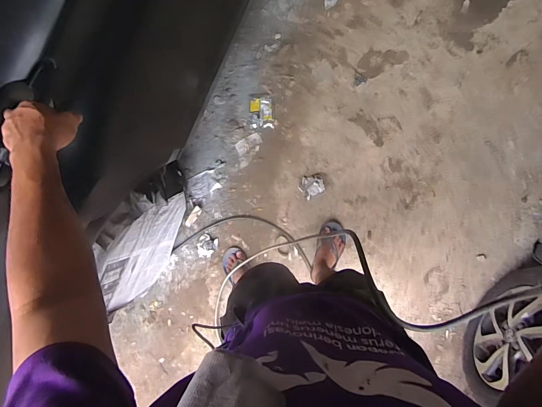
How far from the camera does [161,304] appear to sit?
1.664 meters

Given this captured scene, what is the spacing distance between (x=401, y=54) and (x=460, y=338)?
1.271 meters

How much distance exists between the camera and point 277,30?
5.088ft

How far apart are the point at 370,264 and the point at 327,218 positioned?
0.931 ft

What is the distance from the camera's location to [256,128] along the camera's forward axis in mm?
1571

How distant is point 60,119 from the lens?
1.710ft

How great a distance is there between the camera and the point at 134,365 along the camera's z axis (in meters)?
1.841

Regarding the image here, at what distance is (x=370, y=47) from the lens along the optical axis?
1475 mm

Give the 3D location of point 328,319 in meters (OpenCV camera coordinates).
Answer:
(0.076, 0.153, 0.431)

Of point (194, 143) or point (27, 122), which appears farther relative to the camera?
point (194, 143)

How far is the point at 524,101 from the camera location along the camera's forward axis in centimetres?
142.0

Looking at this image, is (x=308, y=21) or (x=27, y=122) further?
(x=308, y=21)

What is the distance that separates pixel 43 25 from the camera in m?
0.596

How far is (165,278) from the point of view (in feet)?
5.440

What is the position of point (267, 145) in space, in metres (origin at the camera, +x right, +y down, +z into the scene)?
(-0.018, -0.278, 1.563)

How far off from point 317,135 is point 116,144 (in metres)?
0.888

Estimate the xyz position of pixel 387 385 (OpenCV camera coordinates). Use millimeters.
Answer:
(105, 164, 294)

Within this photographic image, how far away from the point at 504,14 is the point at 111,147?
167.7 centimetres

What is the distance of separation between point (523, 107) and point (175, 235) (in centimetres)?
165.9

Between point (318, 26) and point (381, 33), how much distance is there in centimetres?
28.2
